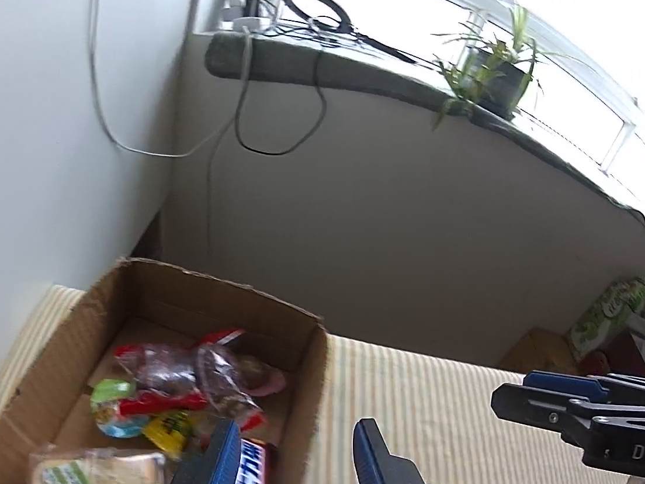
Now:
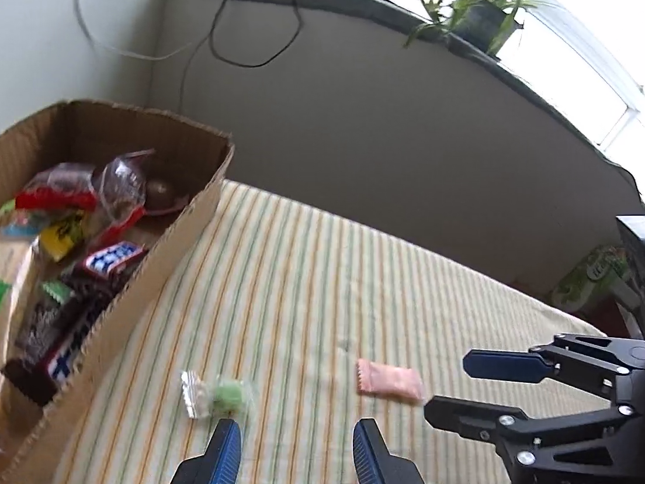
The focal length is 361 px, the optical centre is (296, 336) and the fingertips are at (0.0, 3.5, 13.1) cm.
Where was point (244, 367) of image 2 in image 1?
out of view
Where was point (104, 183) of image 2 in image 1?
[206, 380]
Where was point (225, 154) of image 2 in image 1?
[317, 332]
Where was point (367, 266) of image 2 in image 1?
[435, 404]
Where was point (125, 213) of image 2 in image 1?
[236, 412]
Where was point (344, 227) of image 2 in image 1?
[412, 365]
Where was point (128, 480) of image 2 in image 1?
out of view
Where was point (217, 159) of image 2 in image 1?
[306, 334]
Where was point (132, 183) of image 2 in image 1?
[234, 377]
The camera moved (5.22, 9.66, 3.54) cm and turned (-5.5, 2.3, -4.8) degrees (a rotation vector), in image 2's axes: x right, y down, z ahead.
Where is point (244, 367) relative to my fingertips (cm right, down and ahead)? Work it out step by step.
Match in image 1: out of view, so can't triangulate
Estimated depth ≈ 20.0 cm
Right of the camera = (x - centre x) · depth / focal length = (244 - 296) · 20.0 / 361 = -2.9 cm
Down from the camera = (y - centre y) · depth / focal length = (367 - 336) · 20.0 / 361 = 1.7 cm
From the fingertips = (right, down, depth) - fingertips = (-2.9, 1.7, 20.0) - (0.0, 3.5, 13.1) = (-2.9, -1.8, 6.9) cm
Is that point where the fingertips would close? no
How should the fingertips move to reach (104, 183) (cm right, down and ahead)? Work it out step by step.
Match in image 1: (206, 380)
Lens distortion: too large to triangulate
Estimated depth ≈ 18.6 cm
Right of the camera ≈ -11.9 cm
Down from the camera ≈ -9.5 cm
From the fingertips = (right, down, depth) - fingertips = (-11.9, -9.5, 18.6) - (0.0, 3.5, 13.1) = (-11.9, -13.0, 5.5) cm
Is that point where the fingertips would close? no
